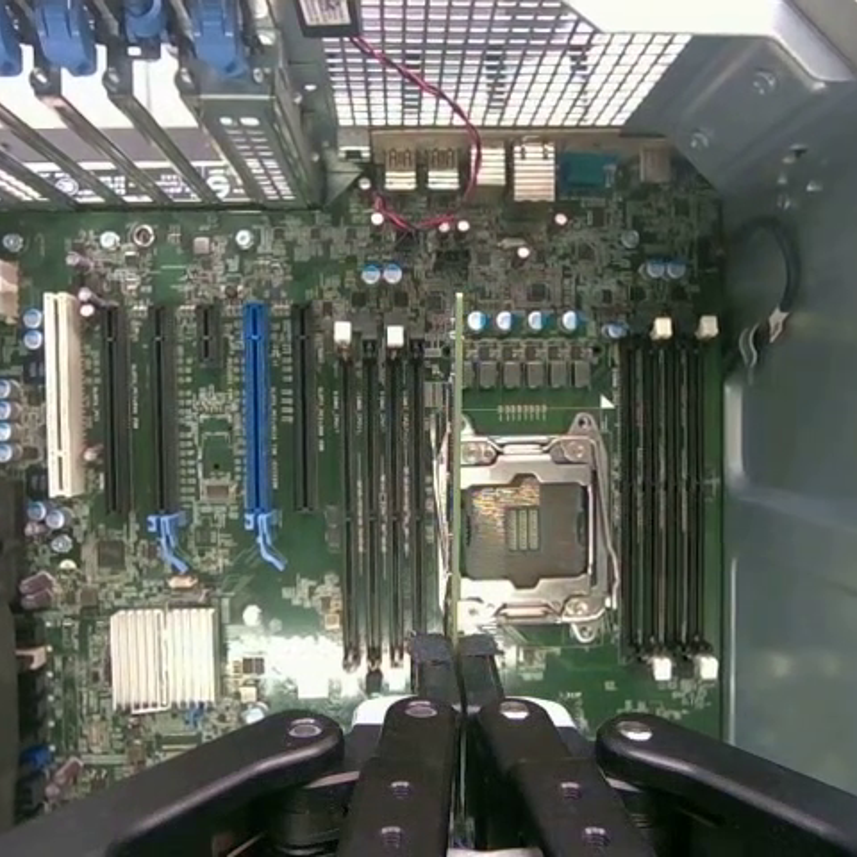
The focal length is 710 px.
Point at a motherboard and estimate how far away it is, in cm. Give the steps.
Pixel: (265, 411)
Opposite edges: (29, 508), (720, 438)
Apparent size = √((720 - 29)² + (508 - 438)²) = 695 px
Real size ≈ 30.5 cm
Distance from the camera = focal length · real size / apparent size = 710 · 30.5 / 695 = 31.2 cm
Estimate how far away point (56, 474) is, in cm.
29.3
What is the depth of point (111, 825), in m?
0.08
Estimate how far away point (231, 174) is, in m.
0.27
